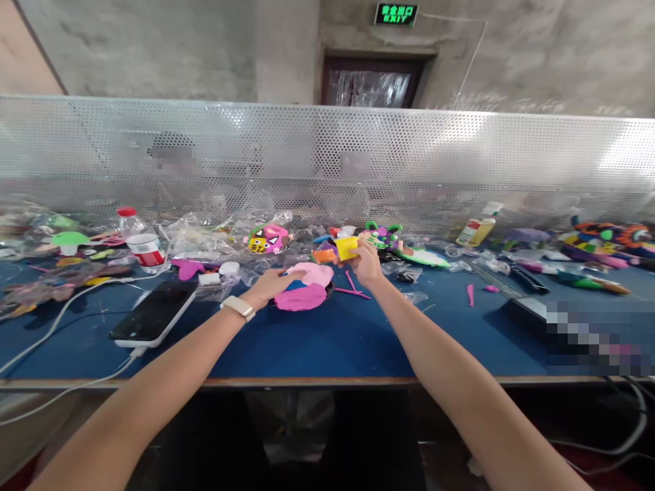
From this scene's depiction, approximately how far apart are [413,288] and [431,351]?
10.14 inches

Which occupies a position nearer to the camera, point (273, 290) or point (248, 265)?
point (273, 290)

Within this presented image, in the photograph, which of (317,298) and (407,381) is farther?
(317,298)

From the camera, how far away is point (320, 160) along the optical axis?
3.874 feet

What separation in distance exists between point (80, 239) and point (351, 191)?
1.18 m

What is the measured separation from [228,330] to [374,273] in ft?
0.97

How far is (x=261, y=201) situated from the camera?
1170mm

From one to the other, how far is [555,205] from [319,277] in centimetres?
113.0

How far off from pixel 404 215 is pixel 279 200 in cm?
70.1

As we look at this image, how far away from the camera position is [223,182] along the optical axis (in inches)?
46.57

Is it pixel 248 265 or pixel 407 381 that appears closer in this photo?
pixel 407 381

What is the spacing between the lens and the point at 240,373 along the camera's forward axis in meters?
0.31

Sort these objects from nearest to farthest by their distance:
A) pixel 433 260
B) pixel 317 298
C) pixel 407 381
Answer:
pixel 407 381, pixel 317 298, pixel 433 260

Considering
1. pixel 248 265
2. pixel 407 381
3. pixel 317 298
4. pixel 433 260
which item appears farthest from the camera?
pixel 433 260

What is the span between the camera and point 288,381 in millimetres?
315

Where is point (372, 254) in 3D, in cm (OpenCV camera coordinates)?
(8.8, 2.3, 44.9)

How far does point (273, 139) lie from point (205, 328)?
1.13 m

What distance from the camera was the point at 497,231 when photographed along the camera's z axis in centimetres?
100.3

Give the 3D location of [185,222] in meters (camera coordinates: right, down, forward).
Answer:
(-0.430, -0.093, 0.602)

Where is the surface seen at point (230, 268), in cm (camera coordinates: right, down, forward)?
(-26.2, 8.2, 55.1)

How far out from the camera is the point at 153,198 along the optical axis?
0.99 meters

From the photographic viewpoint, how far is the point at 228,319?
13.30 inches

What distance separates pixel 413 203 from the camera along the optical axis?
48.70 inches
